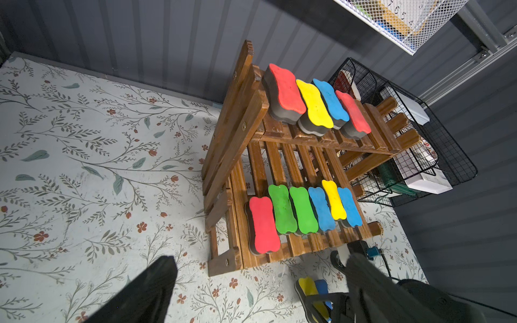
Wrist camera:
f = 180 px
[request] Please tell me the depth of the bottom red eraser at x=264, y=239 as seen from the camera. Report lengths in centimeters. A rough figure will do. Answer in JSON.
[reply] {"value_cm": 23}
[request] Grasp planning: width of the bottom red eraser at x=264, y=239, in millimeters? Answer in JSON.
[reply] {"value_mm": 35}
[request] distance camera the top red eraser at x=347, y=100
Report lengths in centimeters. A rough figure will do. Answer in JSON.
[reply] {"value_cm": 25}
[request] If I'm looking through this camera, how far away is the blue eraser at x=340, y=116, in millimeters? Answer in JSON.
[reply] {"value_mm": 223}
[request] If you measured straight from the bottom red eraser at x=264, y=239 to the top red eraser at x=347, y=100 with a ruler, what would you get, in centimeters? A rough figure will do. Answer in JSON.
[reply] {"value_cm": 21}
